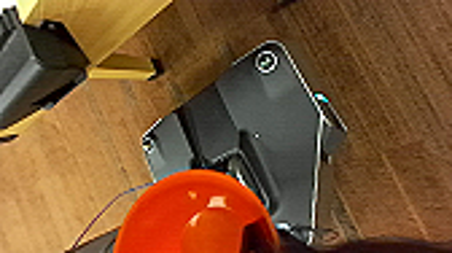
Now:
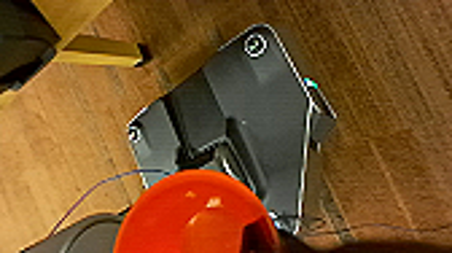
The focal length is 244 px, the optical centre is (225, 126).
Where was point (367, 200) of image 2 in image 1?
[380, 211]
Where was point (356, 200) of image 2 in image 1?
[368, 211]
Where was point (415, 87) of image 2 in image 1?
[425, 100]
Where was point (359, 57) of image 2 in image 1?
[367, 71]
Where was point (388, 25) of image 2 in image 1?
[396, 39]
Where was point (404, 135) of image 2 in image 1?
[416, 147]
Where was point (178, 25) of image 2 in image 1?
[190, 40]
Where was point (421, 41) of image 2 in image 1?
[429, 55]
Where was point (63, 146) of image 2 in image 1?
[76, 156]
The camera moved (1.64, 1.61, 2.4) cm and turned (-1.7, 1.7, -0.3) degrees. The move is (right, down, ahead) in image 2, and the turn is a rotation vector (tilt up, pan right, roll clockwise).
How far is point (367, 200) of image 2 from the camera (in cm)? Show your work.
Same point in image 1: (380, 211)
Lens distortion: small
Corrected for the turn = (380, 211) rotated by (1.7, -1.7, 0.3) degrees = (368, 202)
Parallax in y = 202 - 200 = 2 px, too small to triangulate
Depth ~ 80.6 cm
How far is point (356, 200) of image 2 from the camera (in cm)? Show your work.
Same point in image 1: (368, 211)
Lens distortion: small
Corrected for the turn = (368, 211) rotated by (1.7, -1.7, 0.3) degrees = (357, 202)
Parallax in y = 202 - 200 = 2 px, too small to triangulate
Depth ~ 82.3 cm
